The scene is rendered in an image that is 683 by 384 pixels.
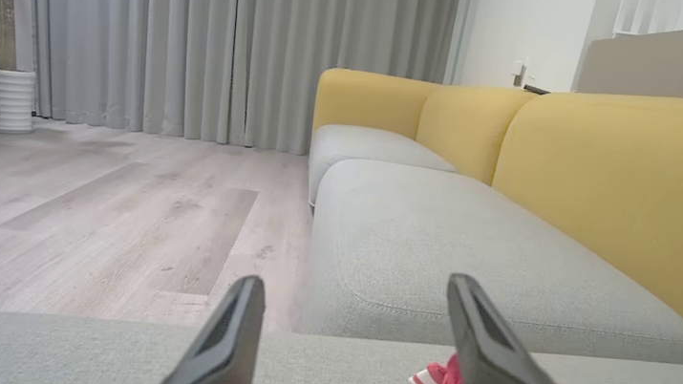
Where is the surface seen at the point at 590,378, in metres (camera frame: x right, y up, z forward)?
(0.221, -0.164, 0.388)

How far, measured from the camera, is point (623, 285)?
0.725m

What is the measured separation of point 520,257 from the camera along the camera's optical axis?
73.7cm

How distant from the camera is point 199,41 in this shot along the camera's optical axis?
3481 mm

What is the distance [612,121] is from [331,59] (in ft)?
8.894

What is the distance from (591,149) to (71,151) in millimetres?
2546

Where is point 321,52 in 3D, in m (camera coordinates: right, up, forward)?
(-0.144, 1.009, 3.559)

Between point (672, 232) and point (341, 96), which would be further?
point (341, 96)

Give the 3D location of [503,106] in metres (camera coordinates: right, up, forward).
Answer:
(0.577, 0.301, 1.695)

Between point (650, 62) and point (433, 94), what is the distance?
4.340ft

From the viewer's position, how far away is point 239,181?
2.499m

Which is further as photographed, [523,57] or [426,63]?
[426,63]

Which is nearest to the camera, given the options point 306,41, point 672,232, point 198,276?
point 672,232

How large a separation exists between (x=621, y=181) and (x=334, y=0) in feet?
9.584

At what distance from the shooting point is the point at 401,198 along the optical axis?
3.389 feet

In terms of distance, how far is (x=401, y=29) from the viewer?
3.578 meters

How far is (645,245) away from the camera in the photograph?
857 mm

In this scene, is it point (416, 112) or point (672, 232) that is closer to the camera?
point (672, 232)

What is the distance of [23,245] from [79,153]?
138.1 cm

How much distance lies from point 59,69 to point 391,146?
267.9 centimetres

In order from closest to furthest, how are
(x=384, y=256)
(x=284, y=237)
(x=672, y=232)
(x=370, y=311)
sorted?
(x=370, y=311), (x=384, y=256), (x=672, y=232), (x=284, y=237)

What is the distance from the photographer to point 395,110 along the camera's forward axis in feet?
9.207

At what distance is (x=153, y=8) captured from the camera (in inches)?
134.53
